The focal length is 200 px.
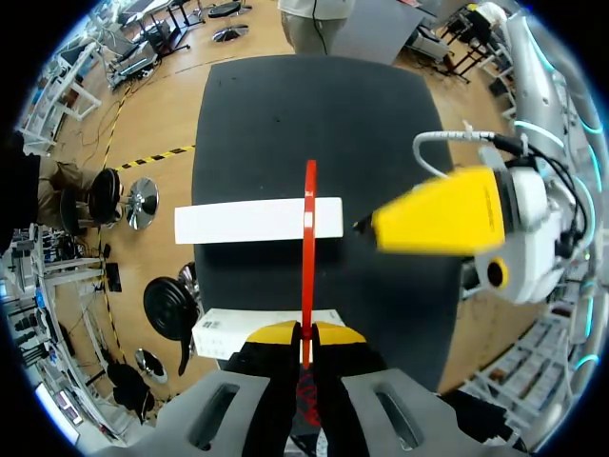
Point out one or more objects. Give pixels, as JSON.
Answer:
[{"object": "thin red tape", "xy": [309, 238]}]

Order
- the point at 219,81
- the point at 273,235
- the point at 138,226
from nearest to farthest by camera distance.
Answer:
the point at 273,235 → the point at 219,81 → the point at 138,226

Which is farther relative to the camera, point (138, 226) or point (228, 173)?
point (138, 226)

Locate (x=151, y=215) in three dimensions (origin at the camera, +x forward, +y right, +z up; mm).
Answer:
(1096, -1103, 138)

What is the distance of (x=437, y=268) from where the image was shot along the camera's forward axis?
44.7 centimetres

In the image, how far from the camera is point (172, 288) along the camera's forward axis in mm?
717

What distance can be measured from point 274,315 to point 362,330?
0.209 m

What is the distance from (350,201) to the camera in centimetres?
42.3

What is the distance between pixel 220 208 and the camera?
29.0cm

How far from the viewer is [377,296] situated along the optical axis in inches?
16.95

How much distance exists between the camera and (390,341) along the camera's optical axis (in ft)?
1.430

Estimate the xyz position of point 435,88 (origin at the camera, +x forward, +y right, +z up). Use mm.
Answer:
(1366, 1321, 1542)

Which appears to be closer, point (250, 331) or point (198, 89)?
point (250, 331)

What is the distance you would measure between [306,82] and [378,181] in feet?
1.045

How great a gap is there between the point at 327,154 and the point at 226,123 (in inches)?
9.85

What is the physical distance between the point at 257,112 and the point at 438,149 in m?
0.493

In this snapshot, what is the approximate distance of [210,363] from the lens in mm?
1151

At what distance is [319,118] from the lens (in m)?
0.416
